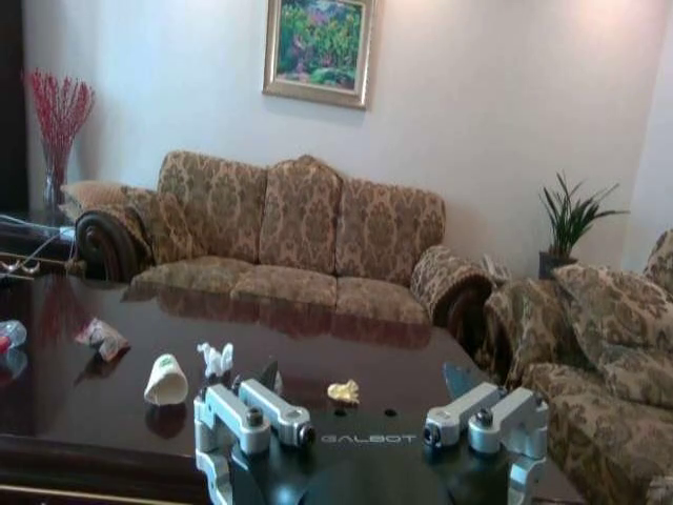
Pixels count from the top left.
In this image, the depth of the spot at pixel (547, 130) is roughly 2.64 m.
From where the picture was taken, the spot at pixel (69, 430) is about 0.65 m away.
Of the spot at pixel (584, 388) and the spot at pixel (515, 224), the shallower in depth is the spot at pixel (584, 388).
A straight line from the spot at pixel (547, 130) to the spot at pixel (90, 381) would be 3.01 m long.
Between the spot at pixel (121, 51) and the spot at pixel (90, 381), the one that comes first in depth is the spot at pixel (90, 381).
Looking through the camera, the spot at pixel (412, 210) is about 2.38 m away.
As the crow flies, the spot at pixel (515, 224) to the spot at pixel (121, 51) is 3.18 m.
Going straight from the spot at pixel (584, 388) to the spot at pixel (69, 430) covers 1.55 m.
